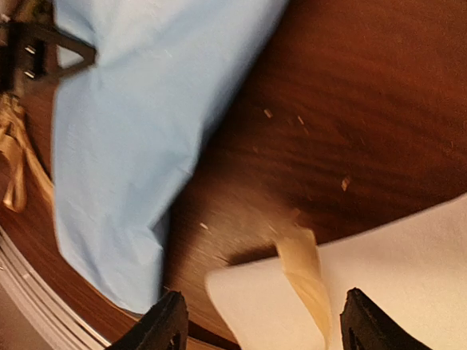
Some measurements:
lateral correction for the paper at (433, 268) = right
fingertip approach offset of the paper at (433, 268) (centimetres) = 4
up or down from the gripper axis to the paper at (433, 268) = down
